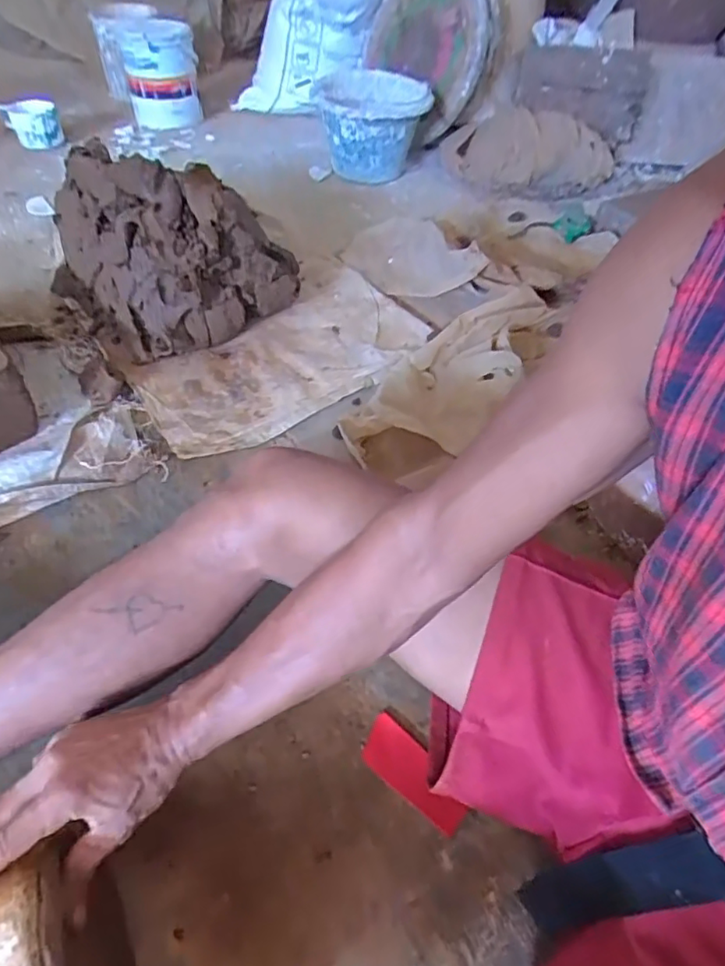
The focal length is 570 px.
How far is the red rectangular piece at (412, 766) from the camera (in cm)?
53.6
